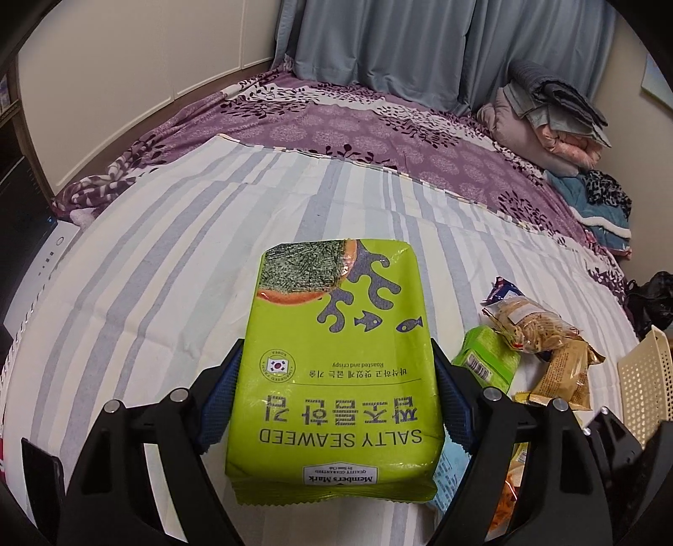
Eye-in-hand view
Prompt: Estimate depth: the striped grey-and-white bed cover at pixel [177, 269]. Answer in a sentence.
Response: I'd say 235 mm.

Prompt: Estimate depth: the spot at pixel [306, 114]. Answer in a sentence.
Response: I'd say 705 mm.

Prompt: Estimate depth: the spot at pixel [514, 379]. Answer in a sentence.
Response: I'd say 208 mm.

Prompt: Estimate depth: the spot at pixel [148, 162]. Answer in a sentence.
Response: I'd say 435 mm.

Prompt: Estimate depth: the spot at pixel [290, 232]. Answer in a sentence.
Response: I'd say 302 mm.

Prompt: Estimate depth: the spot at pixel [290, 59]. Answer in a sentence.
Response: I'd say 962 mm.

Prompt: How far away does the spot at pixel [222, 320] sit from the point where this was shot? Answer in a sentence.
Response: Its depth is about 207 mm.

